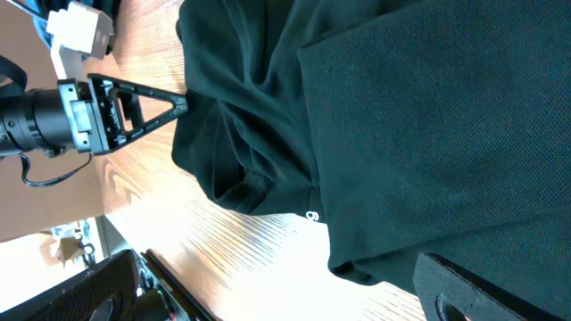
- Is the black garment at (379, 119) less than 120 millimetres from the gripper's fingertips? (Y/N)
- Y
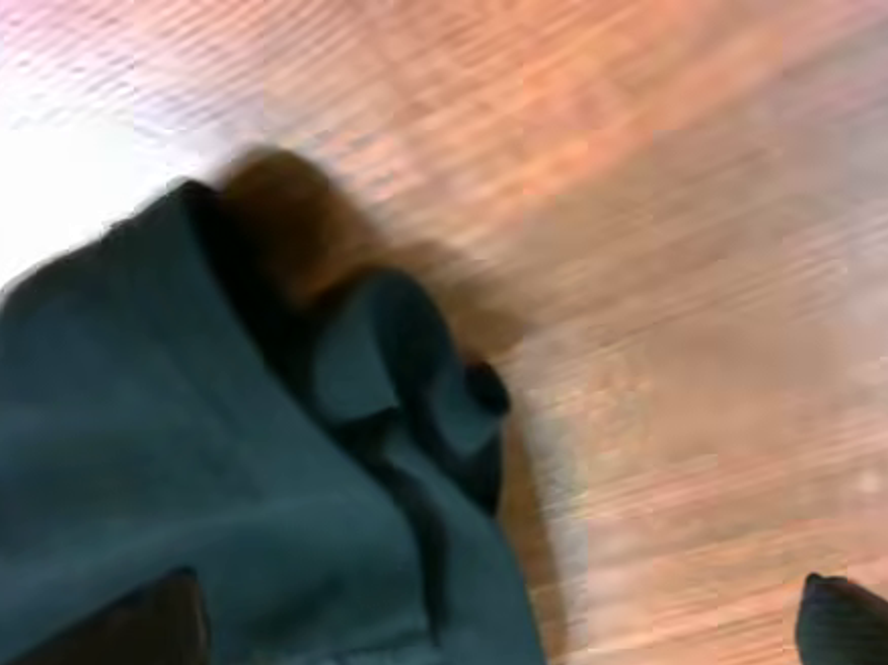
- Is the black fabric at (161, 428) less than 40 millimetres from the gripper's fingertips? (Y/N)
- N
